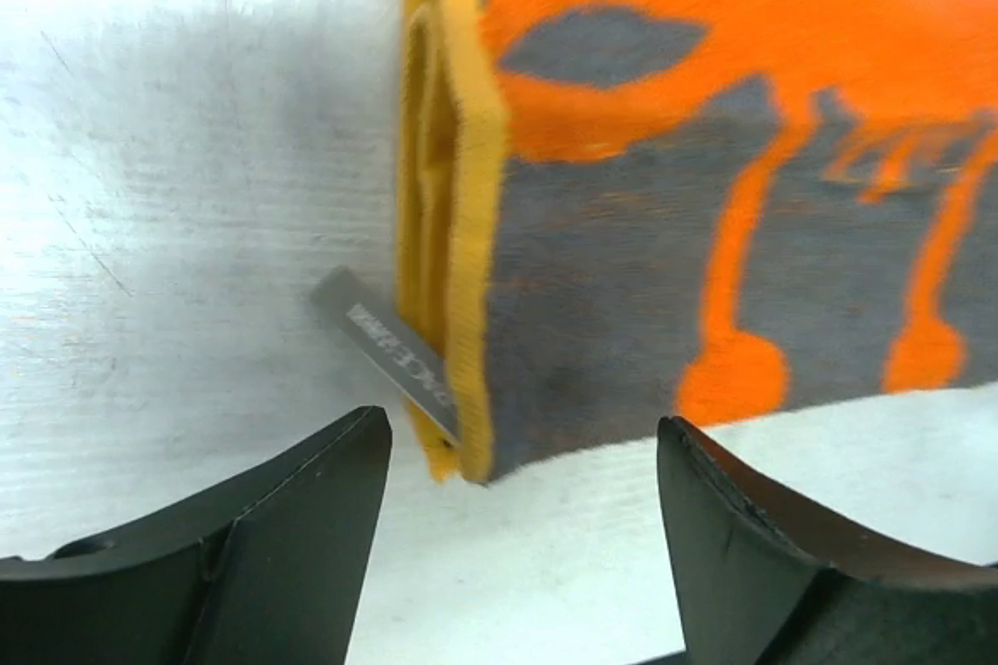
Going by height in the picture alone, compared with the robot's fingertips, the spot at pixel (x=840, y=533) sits lower.
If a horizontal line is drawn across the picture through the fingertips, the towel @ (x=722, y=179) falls above it.
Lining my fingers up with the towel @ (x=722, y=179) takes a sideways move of 0.05 m right.
